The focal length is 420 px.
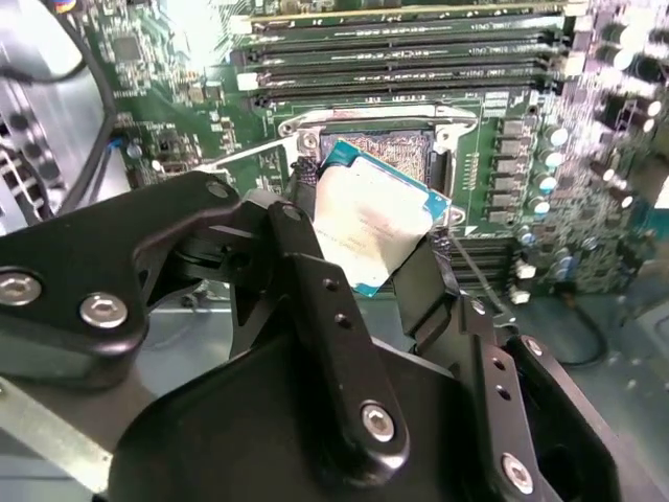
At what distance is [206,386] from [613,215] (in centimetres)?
25.6

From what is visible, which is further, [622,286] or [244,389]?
[622,286]

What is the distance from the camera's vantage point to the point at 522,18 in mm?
183

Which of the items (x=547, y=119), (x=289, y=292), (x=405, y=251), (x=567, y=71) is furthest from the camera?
(x=547, y=119)

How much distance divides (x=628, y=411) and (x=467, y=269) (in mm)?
109

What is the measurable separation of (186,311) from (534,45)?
25.7 cm

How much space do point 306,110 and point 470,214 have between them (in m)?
0.112

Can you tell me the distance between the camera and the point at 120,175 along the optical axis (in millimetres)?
256

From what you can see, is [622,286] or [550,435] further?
[622,286]

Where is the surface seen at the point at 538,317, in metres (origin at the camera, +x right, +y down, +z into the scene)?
(0.130, 0.043, 0.261)

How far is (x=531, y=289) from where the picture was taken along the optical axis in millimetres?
271

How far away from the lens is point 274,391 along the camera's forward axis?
0.219 feet

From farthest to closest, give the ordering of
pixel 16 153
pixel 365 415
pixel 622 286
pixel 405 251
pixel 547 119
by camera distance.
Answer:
pixel 622 286 → pixel 16 153 → pixel 547 119 → pixel 405 251 → pixel 365 415

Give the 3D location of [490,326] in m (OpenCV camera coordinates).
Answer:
(0.043, 0.021, 0.113)

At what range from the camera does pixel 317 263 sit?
91 millimetres

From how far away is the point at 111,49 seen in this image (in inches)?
7.97

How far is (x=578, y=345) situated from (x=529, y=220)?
0.078 meters

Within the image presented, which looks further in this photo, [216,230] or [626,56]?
[626,56]

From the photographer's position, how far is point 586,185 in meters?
0.230

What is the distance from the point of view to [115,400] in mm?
61

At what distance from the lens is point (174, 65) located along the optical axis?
0.205m

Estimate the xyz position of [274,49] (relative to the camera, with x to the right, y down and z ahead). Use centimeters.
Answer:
(-2.7, -9.4, 19.4)

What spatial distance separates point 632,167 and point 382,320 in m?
0.165
